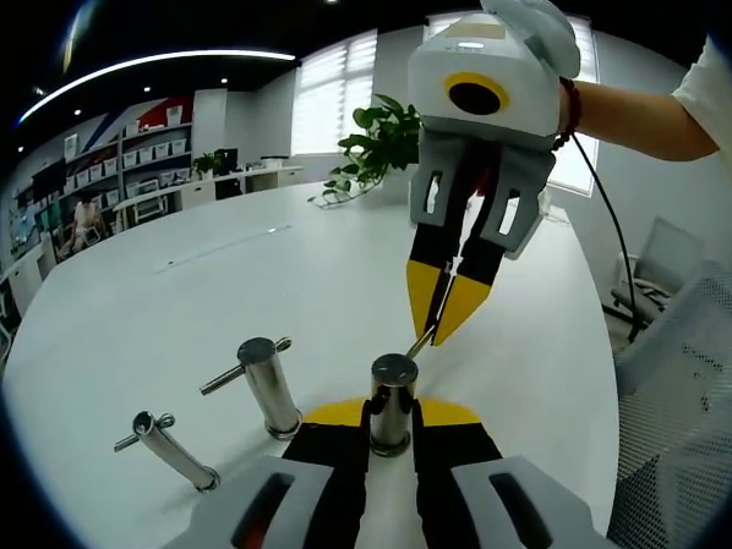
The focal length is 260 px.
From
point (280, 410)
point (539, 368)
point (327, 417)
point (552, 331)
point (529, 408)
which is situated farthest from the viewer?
point (552, 331)

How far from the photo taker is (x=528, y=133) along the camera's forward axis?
9.3cm

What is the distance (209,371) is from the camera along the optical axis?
0.169 meters

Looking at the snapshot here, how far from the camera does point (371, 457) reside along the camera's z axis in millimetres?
119

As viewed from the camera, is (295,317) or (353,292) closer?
(295,317)

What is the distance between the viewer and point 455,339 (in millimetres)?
215

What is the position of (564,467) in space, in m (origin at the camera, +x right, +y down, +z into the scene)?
(0.121, 0.120, 0.090)

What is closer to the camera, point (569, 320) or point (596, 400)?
point (596, 400)

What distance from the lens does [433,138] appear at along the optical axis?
0.441ft

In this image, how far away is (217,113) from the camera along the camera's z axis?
3.701 meters

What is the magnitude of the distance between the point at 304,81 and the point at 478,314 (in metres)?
4.481

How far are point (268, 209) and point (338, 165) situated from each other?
9.280 ft

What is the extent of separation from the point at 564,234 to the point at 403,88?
245.3cm

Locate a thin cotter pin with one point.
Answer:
(421, 345)

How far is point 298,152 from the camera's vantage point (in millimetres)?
3726

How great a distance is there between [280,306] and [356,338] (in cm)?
9.1

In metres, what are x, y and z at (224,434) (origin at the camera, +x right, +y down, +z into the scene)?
(-0.092, 0.098, 0.122)

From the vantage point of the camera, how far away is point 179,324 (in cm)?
21.6
